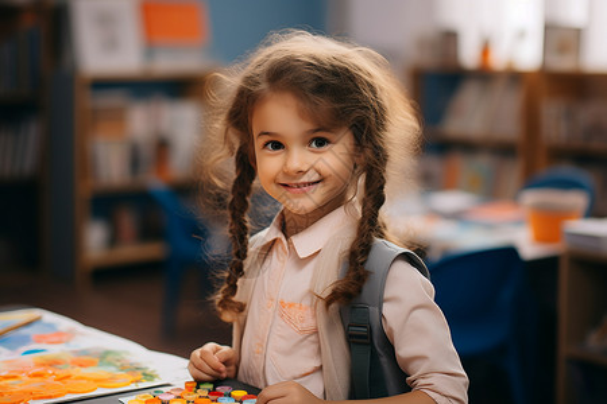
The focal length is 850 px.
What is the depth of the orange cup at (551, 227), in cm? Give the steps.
Edges: (527, 212), (582, 215)
Physical size ~ 20.3 cm
Apparent size = sqrt((582 - 527)**2 + (215 - 212)**2) = 55 px
Distance = focal length * physical size / apparent size = 850 * 20.3 / 55 = 313.7 cm
